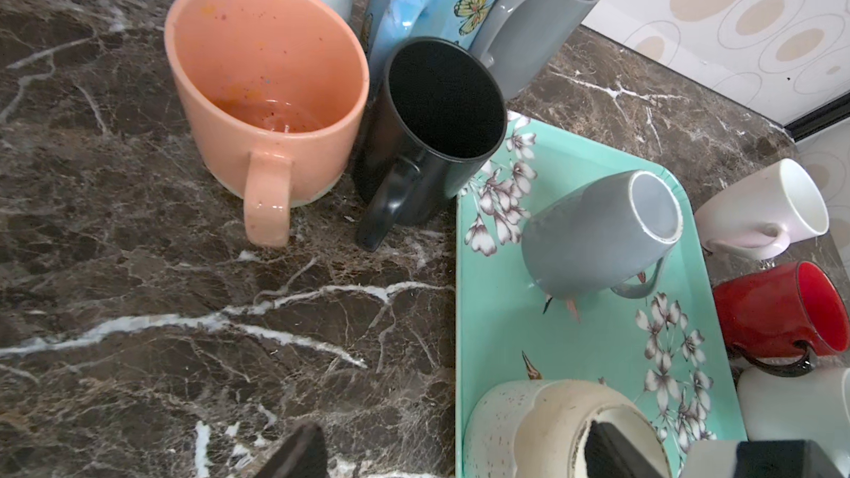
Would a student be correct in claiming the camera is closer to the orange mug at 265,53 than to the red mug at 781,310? yes
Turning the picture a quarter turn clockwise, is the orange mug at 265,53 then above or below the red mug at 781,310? above
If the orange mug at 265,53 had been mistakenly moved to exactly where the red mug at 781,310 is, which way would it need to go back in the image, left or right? left
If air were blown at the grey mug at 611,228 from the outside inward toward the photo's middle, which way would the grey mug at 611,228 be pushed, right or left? left
